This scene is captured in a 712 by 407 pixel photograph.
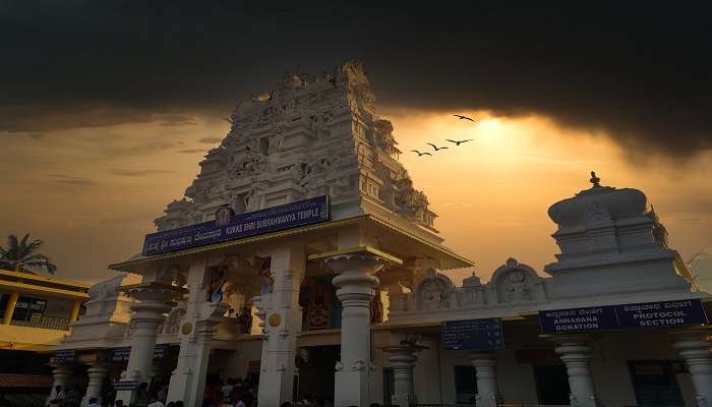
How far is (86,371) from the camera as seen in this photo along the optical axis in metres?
26.1

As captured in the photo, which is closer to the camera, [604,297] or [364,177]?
[604,297]

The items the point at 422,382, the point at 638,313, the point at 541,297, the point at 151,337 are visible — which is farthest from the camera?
the point at 151,337

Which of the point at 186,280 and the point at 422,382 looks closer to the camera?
the point at 422,382

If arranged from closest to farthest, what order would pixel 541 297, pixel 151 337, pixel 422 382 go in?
1. pixel 541 297
2. pixel 422 382
3. pixel 151 337

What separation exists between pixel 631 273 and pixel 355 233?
7.60 metres

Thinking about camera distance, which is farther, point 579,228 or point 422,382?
point 422,382

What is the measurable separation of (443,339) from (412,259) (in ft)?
17.9

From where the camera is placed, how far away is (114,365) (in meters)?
23.6

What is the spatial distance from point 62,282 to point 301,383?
2663 centimetres

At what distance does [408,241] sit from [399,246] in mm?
859

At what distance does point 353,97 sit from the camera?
2075cm

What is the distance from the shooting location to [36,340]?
2969 cm

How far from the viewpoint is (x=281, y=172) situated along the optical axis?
61.8ft

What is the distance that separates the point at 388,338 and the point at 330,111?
9.76m

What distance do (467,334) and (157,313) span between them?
1338 centimetres

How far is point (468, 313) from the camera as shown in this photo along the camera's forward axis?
13844 millimetres

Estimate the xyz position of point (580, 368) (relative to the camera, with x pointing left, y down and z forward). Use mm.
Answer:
(-5414, 3990, 11266)

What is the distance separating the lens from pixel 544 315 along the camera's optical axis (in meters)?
11.7

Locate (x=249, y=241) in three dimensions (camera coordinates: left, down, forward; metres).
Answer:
(3.68, 1.32, 16.14)

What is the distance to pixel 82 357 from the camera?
24.2m

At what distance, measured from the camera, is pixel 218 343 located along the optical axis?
21.0 m

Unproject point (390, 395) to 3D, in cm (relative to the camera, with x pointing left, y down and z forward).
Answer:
(-119, 672, 1636)
